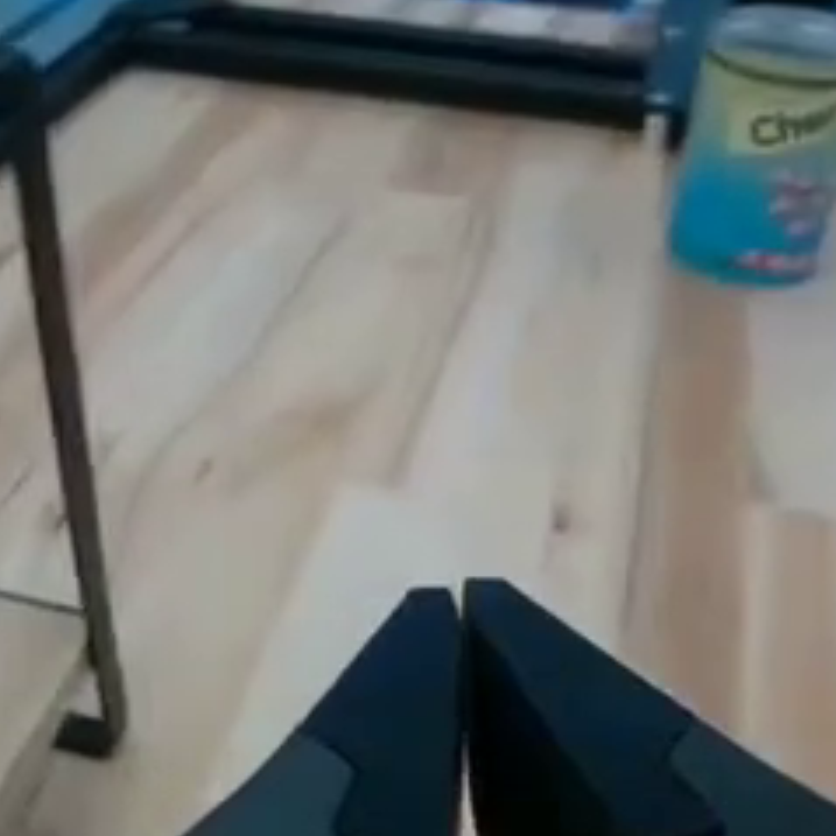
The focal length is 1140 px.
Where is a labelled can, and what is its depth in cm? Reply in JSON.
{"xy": [792, 57], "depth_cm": 42.9}
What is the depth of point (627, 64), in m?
0.639
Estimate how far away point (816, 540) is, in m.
0.360
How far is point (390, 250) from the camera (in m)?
0.503
